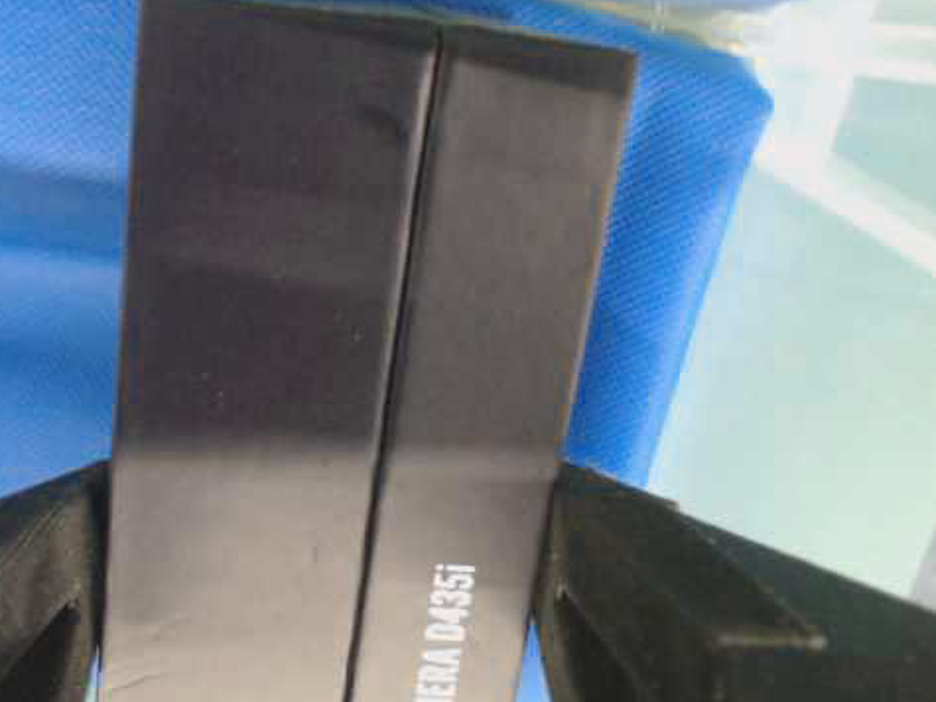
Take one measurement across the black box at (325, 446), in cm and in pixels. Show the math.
Real size: about 4.7 cm
Edges: (116, 431), (556, 464)
Size in the image = sqrt((556 - 116)^2 + (464 - 431)^2) = 441 px
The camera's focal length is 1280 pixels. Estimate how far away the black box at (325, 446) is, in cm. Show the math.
Depth = focal length * real size / size in the image = 1280 * 4.7 / 441 = 13.6 cm
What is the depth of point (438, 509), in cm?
14.0
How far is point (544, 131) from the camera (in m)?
0.12
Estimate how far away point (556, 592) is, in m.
0.14
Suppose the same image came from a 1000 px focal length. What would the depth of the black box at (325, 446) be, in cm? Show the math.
Depth = focal length * real size / size in the image = 1000 * 4.7 / 441 = 10.7 cm
